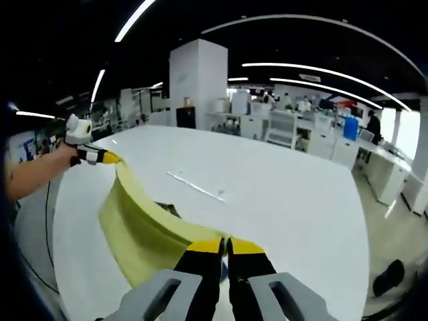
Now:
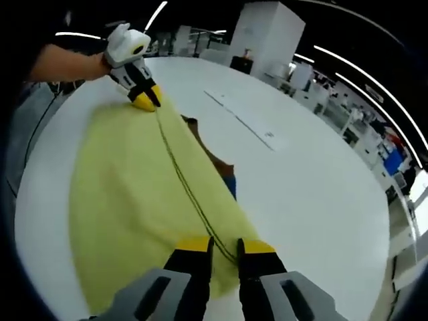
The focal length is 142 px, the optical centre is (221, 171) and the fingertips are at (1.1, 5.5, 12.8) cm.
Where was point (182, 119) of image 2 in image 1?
[160, 206]
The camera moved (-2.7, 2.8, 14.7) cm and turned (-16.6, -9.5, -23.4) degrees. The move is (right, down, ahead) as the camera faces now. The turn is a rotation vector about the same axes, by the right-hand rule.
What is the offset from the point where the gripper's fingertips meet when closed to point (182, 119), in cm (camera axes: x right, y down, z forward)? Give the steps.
Match in image 1: (160, 206)
Lens distortion: too large to triangulate
Depth by eye: about 22.9 cm
Right of the camera: about -6.7 cm
Down from the camera: about -9.2 cm
Offset = (right, down, depth) - fingertips = (-6.7, -9.2, 22.9) - (1.1, 5.5, 12.8) = (-7.8, -14.7, 10.1) cm
Between the fingers? no
